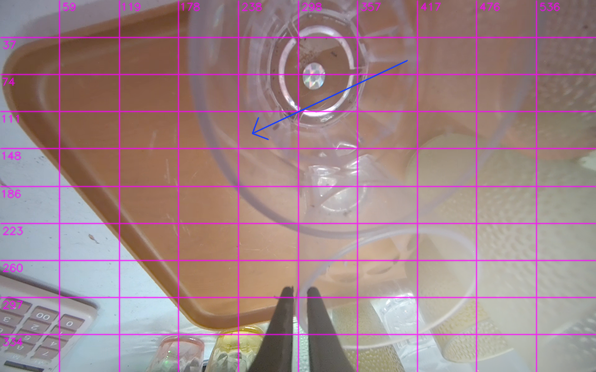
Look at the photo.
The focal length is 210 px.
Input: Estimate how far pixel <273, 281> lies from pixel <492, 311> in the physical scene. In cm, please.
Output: roughly 17.8 cm
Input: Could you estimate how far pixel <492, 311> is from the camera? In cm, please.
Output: roughly 9.4 cm
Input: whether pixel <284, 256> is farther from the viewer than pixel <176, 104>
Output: yes
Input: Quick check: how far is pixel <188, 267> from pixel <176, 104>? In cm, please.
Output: roughly 14.3 cm
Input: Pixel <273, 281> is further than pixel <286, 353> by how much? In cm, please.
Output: roughly 15.9 cm
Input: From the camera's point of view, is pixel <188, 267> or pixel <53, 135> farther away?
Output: pixel <188, 267>
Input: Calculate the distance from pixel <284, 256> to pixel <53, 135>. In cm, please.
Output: roughly 18.5 cm
